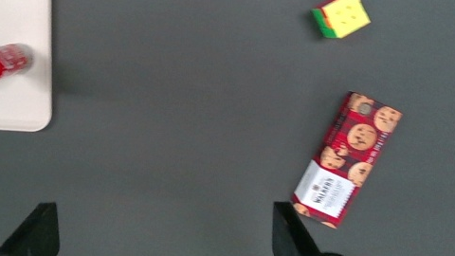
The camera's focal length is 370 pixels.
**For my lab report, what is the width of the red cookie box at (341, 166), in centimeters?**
10 centimetres.

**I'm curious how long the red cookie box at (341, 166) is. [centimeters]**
23 centimetres.

